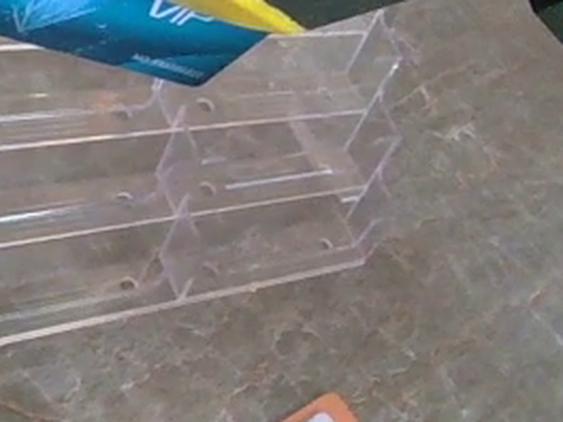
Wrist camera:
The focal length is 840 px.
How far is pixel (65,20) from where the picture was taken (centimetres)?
21.0 cm.
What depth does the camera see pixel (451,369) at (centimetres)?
37.4 cm.
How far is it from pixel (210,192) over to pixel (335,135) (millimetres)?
84 mm.
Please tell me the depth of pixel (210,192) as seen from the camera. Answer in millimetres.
331 mm.
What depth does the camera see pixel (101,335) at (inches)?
11.8 in.
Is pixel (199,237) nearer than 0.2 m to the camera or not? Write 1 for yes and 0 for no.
0
